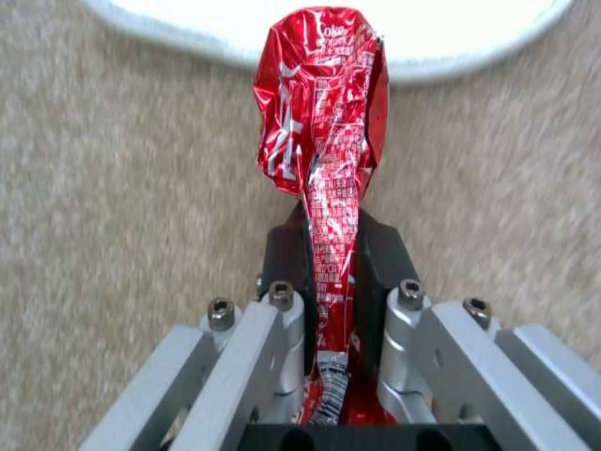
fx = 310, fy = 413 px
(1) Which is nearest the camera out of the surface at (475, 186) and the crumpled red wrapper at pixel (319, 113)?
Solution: the crumpled red wrapper at pixel (319, 113)
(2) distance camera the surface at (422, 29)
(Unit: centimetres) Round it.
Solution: 15 cm
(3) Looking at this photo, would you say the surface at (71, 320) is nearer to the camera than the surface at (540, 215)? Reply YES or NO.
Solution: NO
